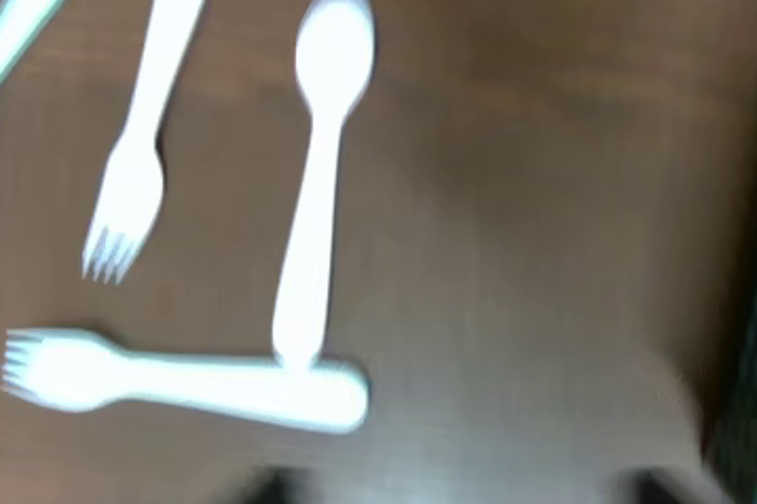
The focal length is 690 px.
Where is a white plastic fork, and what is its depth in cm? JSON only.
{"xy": [70, 371], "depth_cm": 29.4}
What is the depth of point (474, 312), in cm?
29.3
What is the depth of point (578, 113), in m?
0.295
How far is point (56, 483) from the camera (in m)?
0.294
